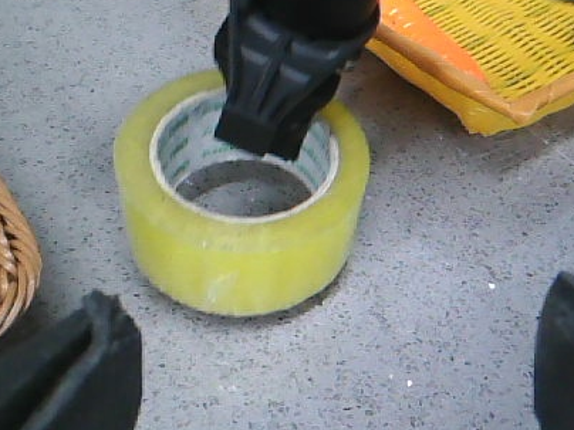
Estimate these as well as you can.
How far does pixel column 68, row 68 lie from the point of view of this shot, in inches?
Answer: 18.1 in
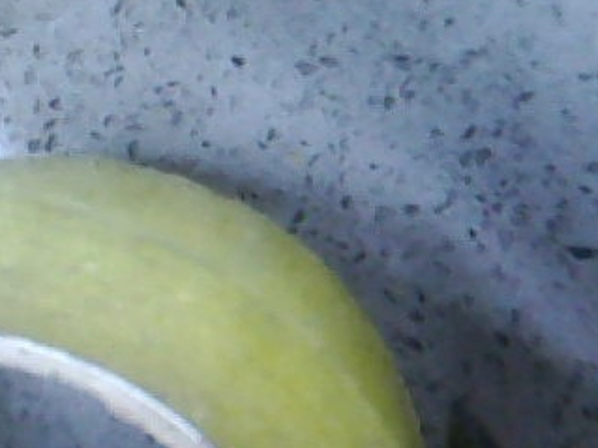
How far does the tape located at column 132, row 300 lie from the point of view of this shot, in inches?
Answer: 3.2 in
